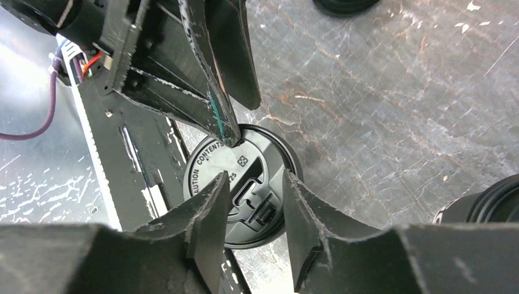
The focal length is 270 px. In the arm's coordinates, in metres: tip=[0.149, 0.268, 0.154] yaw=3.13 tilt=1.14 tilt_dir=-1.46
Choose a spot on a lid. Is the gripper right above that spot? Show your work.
Lid: at (254, 162)
Where the gripper would land: (265, 182)
Gap right in the image ≈ -0.007 m
Gap up in the image ≈ 0.013 m
Image right, in the arm's axes = (cos(yaw), sin(yaw)) = (cos(3.13), sin(3.13)) = (-1.000, 0.012)
Image up, in the arm's axes = (-sin(yaw), cos(yaw)) = (-0.012, -1.000)
Move = gap right × image right + gap up × image up = -0.007 × (-1.000, 0.012) + 0.013 × (-0.012, -1.000) = (0.007, -0.013) m
Goal = tip + move = (0.149, 0.268) + (0.007, -0.013) = (0.156, 0.255) m
Length of the move = √(0.007² + (-0.013)²) = 0.015 m
Lined up (within 0.02 m)? 0.015 < 0.02, so yes
